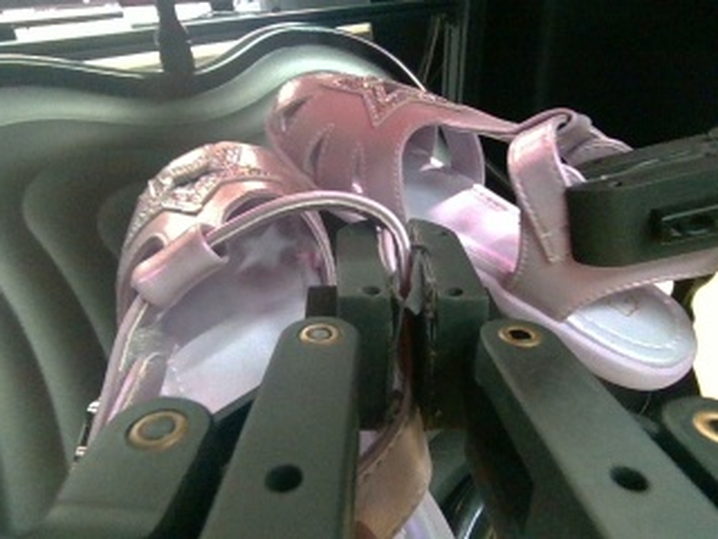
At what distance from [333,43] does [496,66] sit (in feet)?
4.486

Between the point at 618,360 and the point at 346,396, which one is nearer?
the point at 346,396

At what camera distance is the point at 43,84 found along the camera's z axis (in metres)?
0.219

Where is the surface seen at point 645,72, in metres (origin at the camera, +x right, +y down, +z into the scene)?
(0.723, -0.496, 1.219)

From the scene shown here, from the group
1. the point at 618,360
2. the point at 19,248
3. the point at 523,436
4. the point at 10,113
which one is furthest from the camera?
the point at 10,113

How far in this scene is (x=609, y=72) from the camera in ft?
4.203

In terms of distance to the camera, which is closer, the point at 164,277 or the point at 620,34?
the point at 164,277

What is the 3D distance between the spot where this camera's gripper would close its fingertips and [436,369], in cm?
3.0

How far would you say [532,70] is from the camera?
1.423 meters

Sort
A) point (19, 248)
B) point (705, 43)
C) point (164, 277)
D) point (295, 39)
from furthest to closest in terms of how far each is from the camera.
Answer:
point (705, 43), point (295, 39), point (19, 248), point (164, 277)

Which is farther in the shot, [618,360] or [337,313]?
[618,360]

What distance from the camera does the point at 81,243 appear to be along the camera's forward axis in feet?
0.600

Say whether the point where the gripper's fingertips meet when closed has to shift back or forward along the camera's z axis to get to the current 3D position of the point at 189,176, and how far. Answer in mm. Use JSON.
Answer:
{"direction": "forward", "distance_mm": 32}

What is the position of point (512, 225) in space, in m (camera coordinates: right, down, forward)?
(0.065, -0.018, 0.205)

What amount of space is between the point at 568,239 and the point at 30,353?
6.64 inches

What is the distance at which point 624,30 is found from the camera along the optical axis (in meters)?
1.220

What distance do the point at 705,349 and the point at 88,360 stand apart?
0.412 m

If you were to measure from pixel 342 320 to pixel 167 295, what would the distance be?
5.2 cm

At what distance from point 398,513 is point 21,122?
21.9cm

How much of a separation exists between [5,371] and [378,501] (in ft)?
0.426

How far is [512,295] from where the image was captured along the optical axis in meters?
0.150

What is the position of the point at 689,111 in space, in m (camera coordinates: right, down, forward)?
(0.811, -0.387, 1.179)

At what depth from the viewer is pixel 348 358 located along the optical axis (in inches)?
2.88

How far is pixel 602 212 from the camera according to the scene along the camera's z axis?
4.83 inches

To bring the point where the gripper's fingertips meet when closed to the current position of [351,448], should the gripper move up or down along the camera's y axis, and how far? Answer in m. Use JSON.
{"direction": "down", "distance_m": 0.019}

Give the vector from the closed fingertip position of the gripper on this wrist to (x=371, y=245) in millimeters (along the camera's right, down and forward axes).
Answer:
(-7, -7, 1)

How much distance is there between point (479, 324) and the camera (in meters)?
0.085
